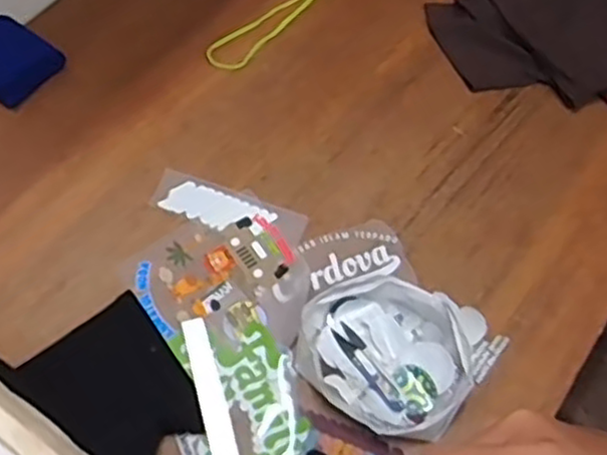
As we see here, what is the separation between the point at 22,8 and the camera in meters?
1.042

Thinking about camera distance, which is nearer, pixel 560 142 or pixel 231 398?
pixel 231 398

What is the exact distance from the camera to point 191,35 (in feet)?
3.487

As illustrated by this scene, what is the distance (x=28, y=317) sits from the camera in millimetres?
864

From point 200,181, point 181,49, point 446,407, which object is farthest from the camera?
point 181,49

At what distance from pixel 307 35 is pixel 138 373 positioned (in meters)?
0.532

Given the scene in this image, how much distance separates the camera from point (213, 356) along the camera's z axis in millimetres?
839

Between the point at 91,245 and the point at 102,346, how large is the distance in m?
0.132

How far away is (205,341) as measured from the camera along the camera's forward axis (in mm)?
848

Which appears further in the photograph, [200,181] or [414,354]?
[200,181]

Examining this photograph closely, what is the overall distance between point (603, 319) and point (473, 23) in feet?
1.564

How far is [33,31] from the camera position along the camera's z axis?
103.5cm

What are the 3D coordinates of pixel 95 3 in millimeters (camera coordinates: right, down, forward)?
(-307, -332, 1075)

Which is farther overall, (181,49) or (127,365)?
(181,49)

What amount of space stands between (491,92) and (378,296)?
0.372 meters

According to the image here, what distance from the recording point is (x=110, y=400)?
827mm

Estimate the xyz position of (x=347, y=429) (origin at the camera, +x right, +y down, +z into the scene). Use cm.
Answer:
(5.0, 22.6, 80.7)

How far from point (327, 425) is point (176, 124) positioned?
45.3 centimetres

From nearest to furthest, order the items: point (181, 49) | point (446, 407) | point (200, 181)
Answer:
point (446, 407), point (200, 181), point (181, 49)

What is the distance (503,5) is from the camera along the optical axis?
1.047m

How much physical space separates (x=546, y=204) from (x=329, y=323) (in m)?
0.333

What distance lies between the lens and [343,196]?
3.103 ft

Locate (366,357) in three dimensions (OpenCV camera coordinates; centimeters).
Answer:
(7.3, 15.0, 83.2)
